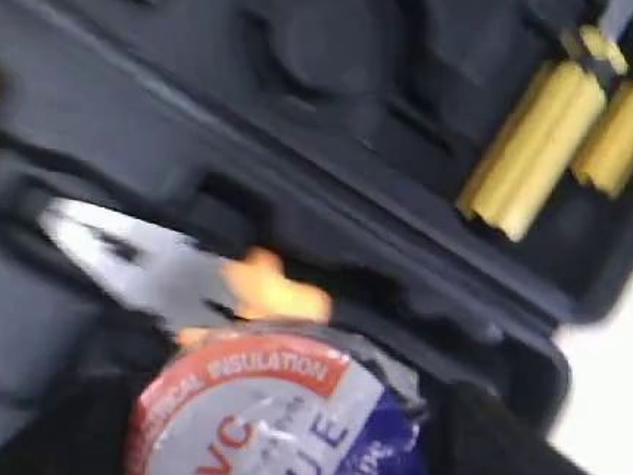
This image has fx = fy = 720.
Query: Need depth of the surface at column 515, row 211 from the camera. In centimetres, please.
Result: 24.4 cm
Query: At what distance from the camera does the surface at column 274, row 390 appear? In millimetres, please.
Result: 104 mm
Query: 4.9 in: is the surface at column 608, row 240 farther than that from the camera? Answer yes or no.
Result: Yes
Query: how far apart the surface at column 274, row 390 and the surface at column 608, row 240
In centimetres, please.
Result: 18.7 cm
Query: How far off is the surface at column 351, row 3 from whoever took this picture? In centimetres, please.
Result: 23.5 cm
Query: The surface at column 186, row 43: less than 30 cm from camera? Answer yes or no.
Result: Yes
